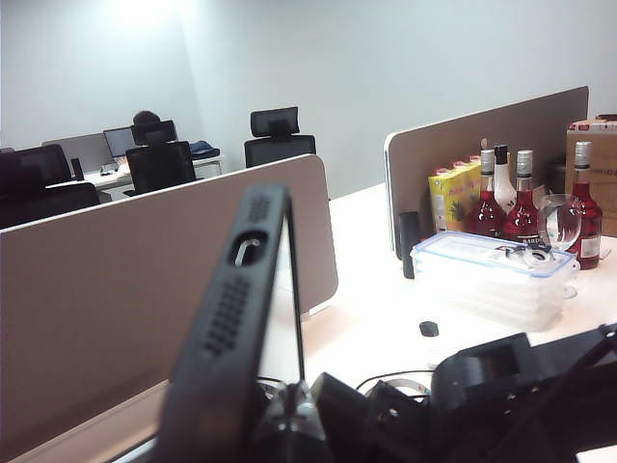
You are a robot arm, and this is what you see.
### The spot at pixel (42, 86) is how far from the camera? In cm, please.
407.3

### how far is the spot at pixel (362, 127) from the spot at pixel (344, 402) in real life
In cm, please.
307.2

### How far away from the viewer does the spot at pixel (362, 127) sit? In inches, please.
125.5

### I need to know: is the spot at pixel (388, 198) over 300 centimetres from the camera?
no

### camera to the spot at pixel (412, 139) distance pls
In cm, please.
106.4

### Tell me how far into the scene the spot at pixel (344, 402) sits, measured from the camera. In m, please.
0.256

